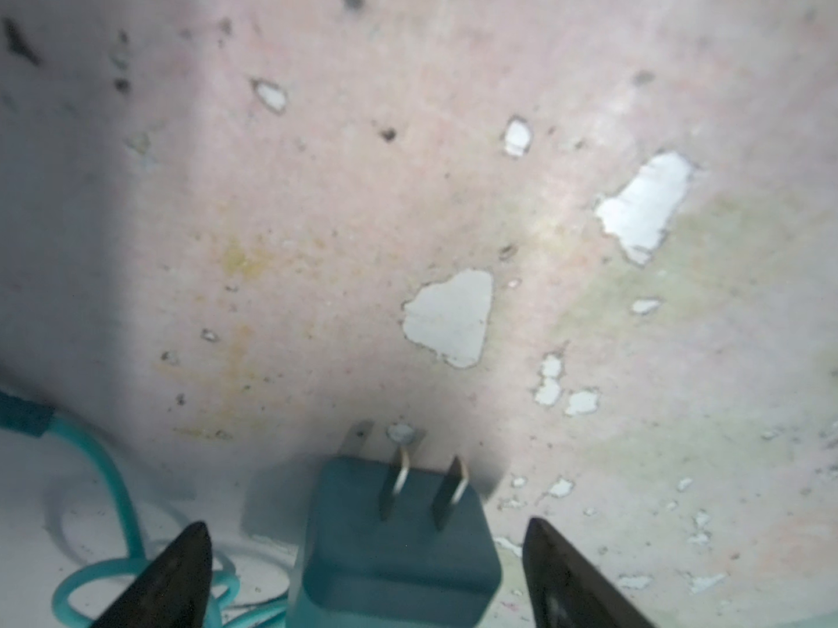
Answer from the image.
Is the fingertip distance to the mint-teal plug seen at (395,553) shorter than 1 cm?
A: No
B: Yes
A: No
